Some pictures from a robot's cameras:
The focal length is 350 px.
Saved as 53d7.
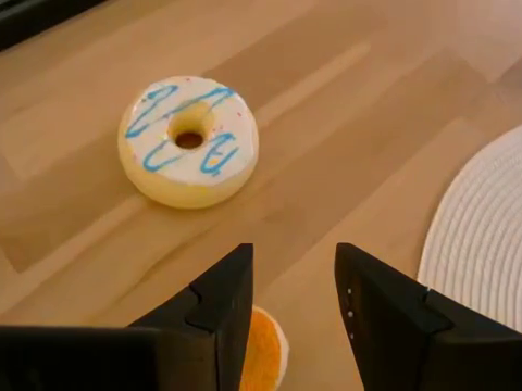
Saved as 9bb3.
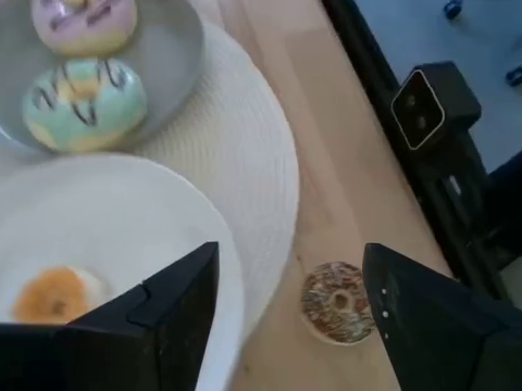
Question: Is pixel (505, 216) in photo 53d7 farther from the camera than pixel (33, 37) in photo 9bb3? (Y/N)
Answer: N

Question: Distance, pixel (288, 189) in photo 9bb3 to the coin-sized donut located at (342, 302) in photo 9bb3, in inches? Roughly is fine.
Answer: 3 in

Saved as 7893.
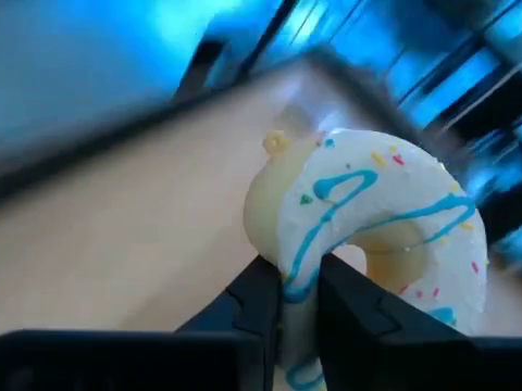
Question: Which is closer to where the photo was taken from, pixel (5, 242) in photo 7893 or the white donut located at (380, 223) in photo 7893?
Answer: the white donut located at (380, 223) in photo 7893

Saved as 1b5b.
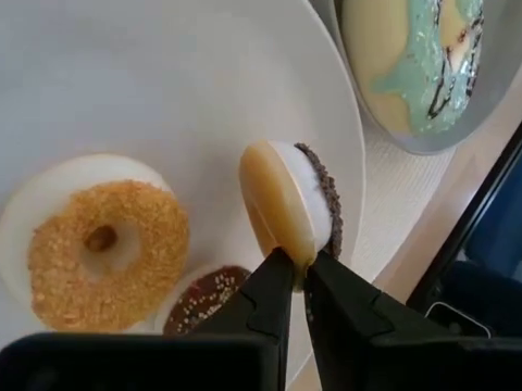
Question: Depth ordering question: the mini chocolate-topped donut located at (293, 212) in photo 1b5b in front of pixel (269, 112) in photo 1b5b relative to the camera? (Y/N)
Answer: Y

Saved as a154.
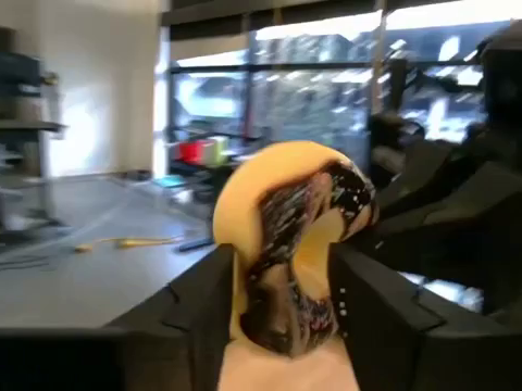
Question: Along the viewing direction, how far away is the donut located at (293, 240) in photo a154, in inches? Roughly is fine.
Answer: 4 in

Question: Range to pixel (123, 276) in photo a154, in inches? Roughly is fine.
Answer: 105 in

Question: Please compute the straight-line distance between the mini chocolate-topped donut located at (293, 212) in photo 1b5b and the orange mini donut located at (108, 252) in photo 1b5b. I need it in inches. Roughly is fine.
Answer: 2 in

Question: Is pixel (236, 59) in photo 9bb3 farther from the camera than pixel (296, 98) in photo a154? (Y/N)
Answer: N

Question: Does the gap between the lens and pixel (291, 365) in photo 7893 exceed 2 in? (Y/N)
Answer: Y

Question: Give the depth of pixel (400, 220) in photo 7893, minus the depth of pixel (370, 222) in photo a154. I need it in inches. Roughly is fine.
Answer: -2 in

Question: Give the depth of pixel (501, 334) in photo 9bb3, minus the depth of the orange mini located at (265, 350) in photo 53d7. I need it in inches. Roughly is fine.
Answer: -5 in

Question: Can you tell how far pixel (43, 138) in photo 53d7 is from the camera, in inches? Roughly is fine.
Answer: 8 in

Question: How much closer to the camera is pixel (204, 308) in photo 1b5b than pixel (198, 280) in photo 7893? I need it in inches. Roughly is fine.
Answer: 5 in

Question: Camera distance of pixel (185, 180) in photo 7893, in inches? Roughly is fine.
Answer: 11 in

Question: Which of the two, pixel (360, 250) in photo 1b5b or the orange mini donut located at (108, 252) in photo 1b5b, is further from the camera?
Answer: pixel (360, 250) in photo 1b5b

